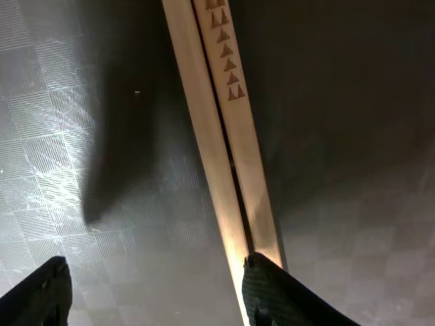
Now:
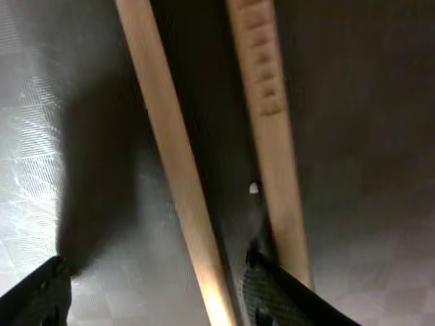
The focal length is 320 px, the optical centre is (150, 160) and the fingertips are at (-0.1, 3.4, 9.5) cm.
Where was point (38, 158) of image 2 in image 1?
[45, 137]
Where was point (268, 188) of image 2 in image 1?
[239, 163]
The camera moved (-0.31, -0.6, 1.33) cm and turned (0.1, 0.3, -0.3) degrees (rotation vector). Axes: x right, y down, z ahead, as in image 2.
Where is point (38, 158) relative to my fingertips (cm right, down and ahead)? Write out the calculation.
Match in image 1: (45, 137)
Lens distortion: small
Without the rotation = (45, 137) rotated by (-0.1, -0.3, 0.3) degrees = (43, 137)
Parallax in y = 137 - 158 = -21 px
Pixels from centre = 137 - 160 = -23 px
Depth = (focal length × move down - pixels from centre × move ahead) / parallax = (320 × (-0.6) - (-23) × 1.33) / (-21) = (-192 - (-30.59)) / (-21) = -161.41 / (-21) = 7.7 cm
Right of the camera = (x - centre x) × depth / focal length = (38 - 150) × 7.7 / 320 = -2.7 cm
Down from the camera = (y - centre y) × depth / focal length = (158 - 160) × 7.7 / 320 = 0.0 cm
Offset = (right, down, depth) - fingertips = (-2.7, 0.0, 7.7) - (-0.1, 3.4, 9.5) = (-2.6, -3.4, -1.8) cm
Between the fingers? no
